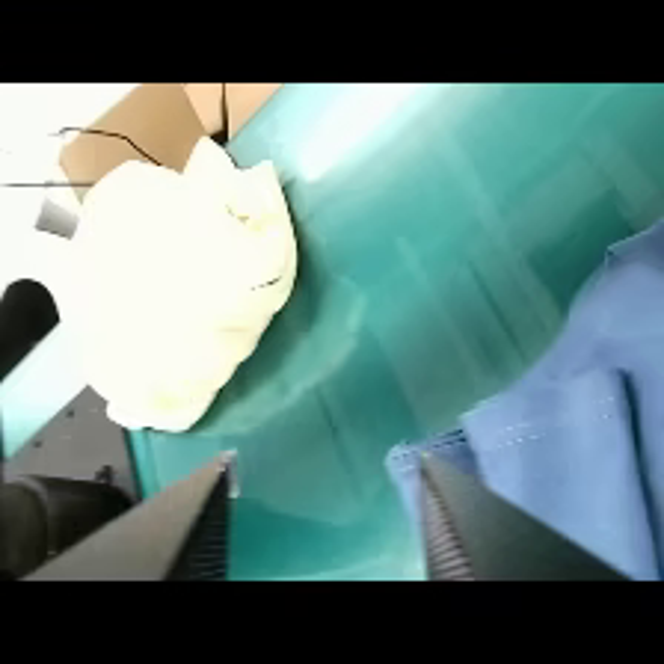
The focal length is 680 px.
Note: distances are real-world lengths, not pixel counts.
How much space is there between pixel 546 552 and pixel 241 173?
1.382 ft

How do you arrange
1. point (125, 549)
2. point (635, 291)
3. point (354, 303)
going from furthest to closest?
point (354, 303), point (635, 291), point (125, 549)

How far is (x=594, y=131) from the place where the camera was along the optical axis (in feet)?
1.167

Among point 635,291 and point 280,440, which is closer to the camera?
point 635,291

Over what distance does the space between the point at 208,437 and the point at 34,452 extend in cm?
23.0

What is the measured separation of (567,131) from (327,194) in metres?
0.160

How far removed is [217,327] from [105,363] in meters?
0.094

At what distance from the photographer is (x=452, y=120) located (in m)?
0.414

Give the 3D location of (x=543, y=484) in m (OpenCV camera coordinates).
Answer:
(0.119, 0.054, 0.317)

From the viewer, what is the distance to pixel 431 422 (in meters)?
0.382

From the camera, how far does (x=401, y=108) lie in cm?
44.0

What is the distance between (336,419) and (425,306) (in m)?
0.089

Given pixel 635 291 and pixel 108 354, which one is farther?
pixel 108 354

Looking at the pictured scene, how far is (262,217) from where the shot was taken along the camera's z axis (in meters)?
0.467

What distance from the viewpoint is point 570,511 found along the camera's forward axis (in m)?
0.308

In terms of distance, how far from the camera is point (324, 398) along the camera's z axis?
0.435m

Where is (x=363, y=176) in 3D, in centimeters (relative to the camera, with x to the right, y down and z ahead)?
(5.0, -12.8, 44.9)

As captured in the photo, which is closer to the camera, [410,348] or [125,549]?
[125,549]

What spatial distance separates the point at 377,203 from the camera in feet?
1.434

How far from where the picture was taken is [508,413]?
0.335 meters

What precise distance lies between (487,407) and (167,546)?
0.857 ft

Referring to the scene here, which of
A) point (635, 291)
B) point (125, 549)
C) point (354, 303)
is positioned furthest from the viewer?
point (354, 303)

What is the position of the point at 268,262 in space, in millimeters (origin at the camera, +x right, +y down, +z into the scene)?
(-13, -69, 442)
